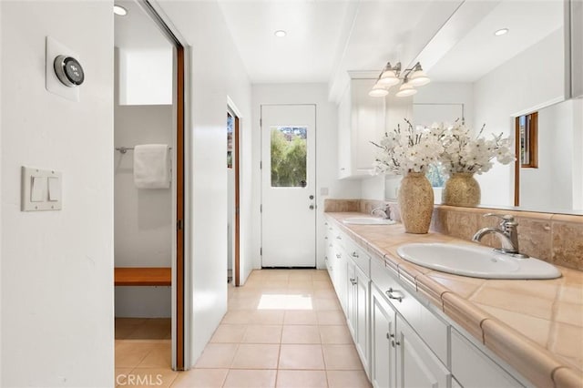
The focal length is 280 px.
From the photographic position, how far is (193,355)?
5.79 ft

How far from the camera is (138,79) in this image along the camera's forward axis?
2.91 meters

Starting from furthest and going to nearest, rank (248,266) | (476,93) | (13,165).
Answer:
(248,266)
(476,93)
(13,165)

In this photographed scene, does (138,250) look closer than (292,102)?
Yes

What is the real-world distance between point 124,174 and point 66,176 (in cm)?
190

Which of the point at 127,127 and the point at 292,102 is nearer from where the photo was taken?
the point at 127,127

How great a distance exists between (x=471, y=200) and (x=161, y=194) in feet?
7.60

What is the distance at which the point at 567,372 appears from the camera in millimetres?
359

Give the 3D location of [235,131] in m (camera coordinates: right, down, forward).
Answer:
(-0.68, -0.76, 3.39)

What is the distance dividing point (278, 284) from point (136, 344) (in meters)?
1.64

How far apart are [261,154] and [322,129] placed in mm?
926

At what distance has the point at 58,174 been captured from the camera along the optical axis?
76 centimetres

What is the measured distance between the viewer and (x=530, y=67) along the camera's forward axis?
1.13 metres

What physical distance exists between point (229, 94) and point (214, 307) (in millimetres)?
1925

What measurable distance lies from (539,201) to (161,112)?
2631 mm

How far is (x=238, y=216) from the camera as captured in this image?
3.32 metres

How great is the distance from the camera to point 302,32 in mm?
2672

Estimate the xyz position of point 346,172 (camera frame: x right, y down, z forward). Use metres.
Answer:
(0.64, -0.25, 3.25)

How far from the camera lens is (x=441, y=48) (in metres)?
1.84

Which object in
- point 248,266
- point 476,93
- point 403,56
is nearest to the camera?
point 476,93

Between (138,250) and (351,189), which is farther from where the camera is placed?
(351,189)

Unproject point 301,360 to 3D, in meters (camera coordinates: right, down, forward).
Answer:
(0.07, 1.10, 1.84)

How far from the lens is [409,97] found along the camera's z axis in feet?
7.96
